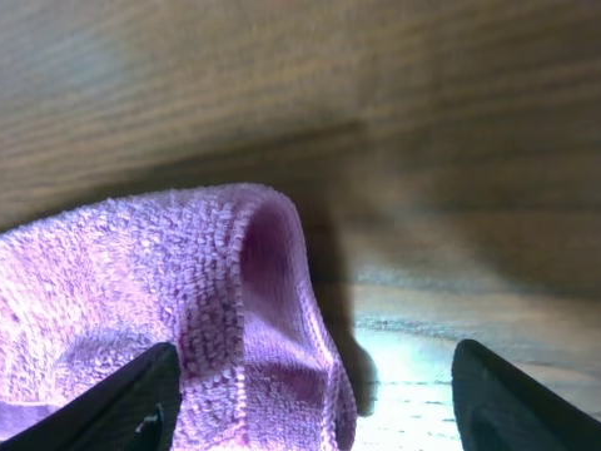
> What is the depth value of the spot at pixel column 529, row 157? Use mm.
113 millimeters
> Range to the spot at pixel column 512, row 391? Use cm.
6.7 centimeters
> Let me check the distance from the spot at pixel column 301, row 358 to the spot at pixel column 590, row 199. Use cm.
9.7 centimeters
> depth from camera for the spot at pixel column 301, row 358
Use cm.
13.3 centimeters
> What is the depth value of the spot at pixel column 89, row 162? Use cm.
19.4 centimeters
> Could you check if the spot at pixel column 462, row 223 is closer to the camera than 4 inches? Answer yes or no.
no
